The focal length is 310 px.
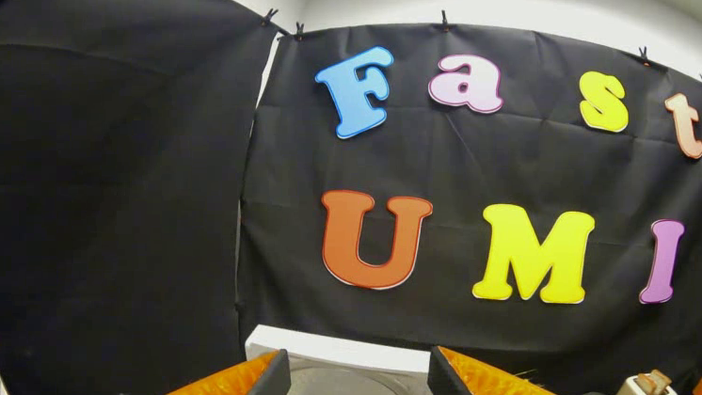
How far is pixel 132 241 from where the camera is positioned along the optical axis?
619mm

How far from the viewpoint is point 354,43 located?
921 mm

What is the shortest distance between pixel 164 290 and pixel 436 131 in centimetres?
90.8

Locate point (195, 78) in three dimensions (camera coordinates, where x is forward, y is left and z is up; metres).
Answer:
(0.734, 0.460, 0.405)

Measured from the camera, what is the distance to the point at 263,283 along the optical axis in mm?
864

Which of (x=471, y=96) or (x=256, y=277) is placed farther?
(x=256, y=277)

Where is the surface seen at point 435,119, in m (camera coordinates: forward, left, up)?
(0.800, -0.232, 0.253)

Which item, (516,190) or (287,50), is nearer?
(516,190)

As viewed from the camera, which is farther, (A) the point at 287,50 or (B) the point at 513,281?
(A) the point at 287,50

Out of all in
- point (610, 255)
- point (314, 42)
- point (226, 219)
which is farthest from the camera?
point (314, 42)

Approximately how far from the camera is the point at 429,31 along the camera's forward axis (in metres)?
0.846

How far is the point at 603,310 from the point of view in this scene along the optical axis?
0.532 meters

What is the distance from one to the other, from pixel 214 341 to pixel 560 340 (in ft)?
3.386

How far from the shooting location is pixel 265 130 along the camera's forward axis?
925 millimetres

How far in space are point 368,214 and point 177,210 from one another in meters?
0.531

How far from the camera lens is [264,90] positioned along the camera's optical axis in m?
0.956

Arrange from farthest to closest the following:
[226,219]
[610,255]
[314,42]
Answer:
[314,42]
[226,219]
[610,255]

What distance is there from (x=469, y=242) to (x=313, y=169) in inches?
19.38

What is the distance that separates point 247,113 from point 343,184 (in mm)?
422

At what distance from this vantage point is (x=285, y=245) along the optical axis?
845mm

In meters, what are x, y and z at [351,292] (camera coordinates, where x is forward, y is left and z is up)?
(0.774, 0.001, -0.292)

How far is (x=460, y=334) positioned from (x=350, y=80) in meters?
0.900

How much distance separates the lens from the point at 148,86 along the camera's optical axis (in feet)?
2.029
